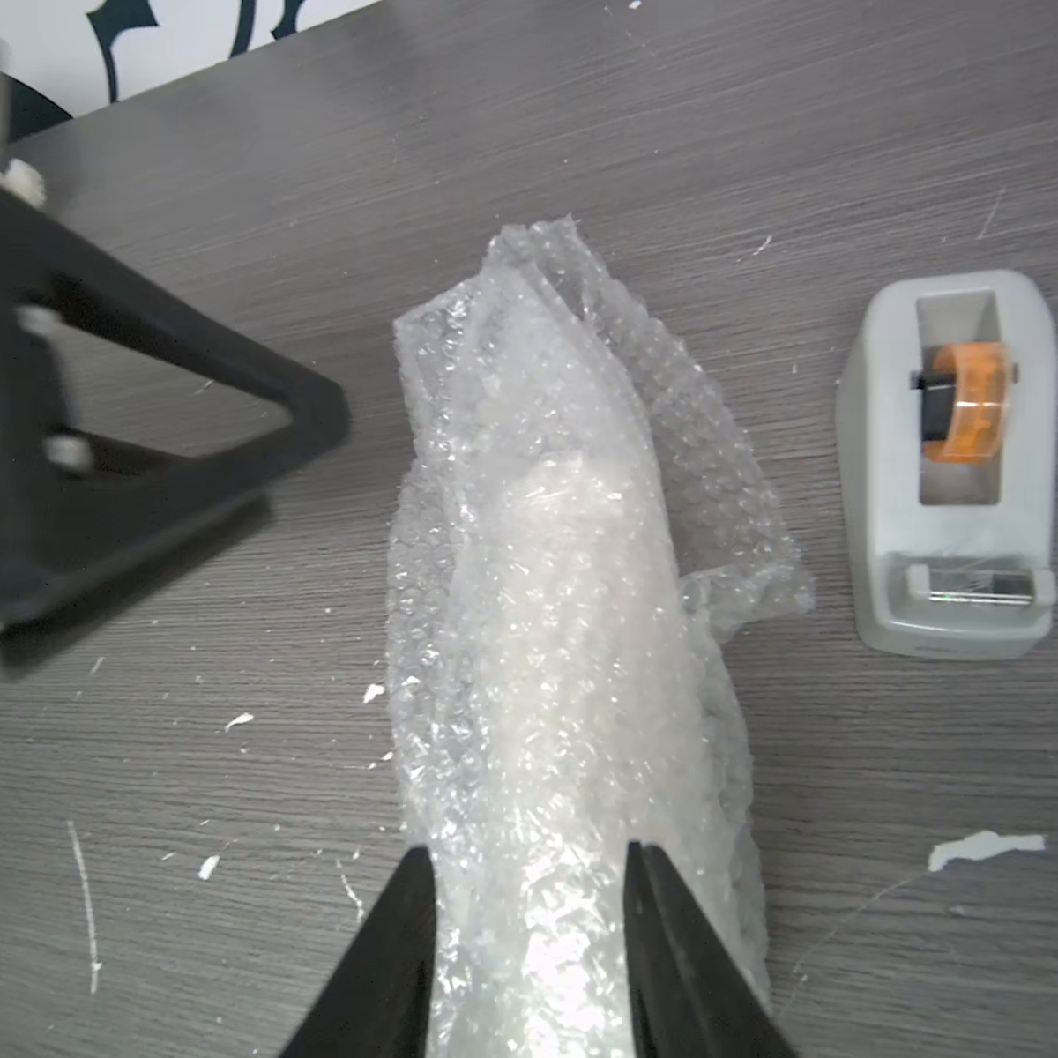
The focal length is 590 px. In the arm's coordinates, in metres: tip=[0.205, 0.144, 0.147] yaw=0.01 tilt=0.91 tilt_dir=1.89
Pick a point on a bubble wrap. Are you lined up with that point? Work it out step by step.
Bubble wrap: pixel (587, 482)
Going straight down, the gripper lands at: (631, 847)
Offset right in the picture ≈ -0.009 m
Offset up in the picture ≈ 0.092 m
Picture right, in the arm's axes = (cos(yaw), sin(yaw)) = (cos(0.01), sin(0.01)) = (1.000, 0.010)
Picture up, in the arm's axes = (-sin(yaw), cos(yaw)) = (-0.010, 1.000)
Move = offset right × picture right + offset up × picture up = -0.009 × (1.000, 0.010) + 0.092 × (-0.010, 1.000) = (-0.010, 0.092) m
Goal = tip + move = (0.205, 0.144) + (-0.010, 0.092) = (0.195, 0.236) m
Distance to move = √((-0.010)² + 0.092²) = 0.093 m
Lined up (within 0.02 m)? 0.093 ≥ 0.02, so no
